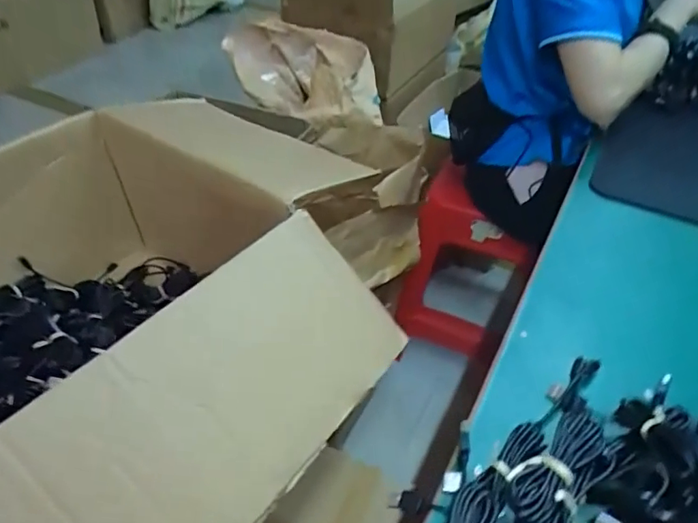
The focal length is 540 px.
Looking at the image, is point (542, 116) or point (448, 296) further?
point (448, 296)

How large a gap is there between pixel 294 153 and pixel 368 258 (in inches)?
8.23

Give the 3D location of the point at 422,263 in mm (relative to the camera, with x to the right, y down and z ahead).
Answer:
(163, 5, 1190)

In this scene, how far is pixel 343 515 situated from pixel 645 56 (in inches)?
32.11

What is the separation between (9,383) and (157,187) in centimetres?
37.1

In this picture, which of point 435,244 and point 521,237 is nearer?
point 521,237

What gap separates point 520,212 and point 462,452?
0.694 m

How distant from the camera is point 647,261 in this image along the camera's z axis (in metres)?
0.629

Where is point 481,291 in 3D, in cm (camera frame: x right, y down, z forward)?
(40.8, 9.1, 165.0)

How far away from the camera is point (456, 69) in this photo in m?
1.920

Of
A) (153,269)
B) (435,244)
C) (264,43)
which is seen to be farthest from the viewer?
(264,43)

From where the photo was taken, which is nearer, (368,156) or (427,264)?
(368,156)

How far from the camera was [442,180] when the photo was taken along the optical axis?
3.565 feet

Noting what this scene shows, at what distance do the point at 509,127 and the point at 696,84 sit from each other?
298 millimetres

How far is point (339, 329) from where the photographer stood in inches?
20.90

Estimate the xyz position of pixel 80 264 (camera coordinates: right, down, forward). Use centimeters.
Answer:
(-50.8, 0.6, 101.3)

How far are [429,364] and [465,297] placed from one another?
1.370 feet

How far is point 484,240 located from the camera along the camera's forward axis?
1123 mm

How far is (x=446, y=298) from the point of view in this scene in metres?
1.689

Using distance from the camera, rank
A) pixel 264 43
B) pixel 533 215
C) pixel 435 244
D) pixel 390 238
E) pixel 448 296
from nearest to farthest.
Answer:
pixel 390 238 → pixel 533 215 → pixel 435 244 → pixel 264 43 → pixel 448 296

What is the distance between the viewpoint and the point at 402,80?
1.628m

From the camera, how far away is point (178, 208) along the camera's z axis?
855 millimetres

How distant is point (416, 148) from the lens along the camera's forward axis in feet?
3.279
